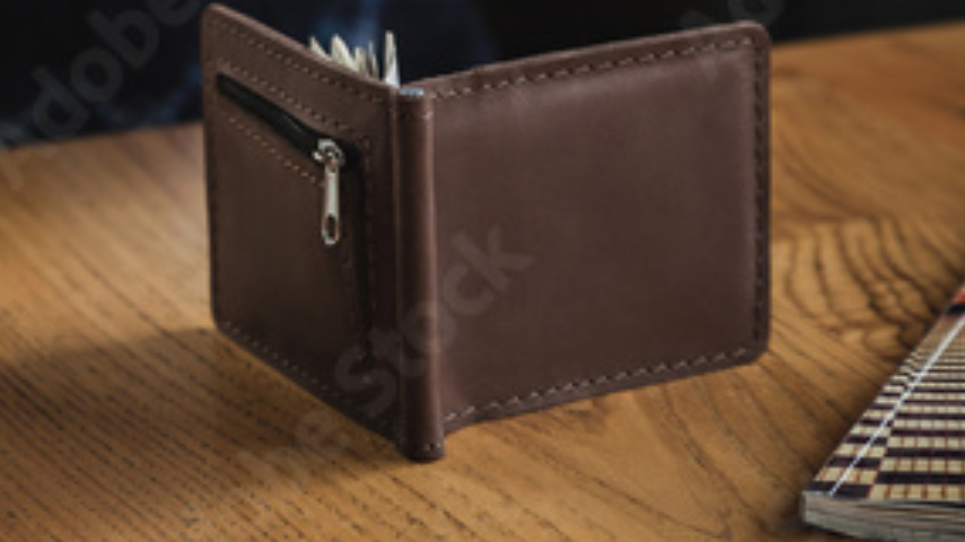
I'd like the distance from the camera to the brown leather wallet located at (489, 225).
a. 183 millimeters
b. 701 millimeters
c. 358 millimeters
b
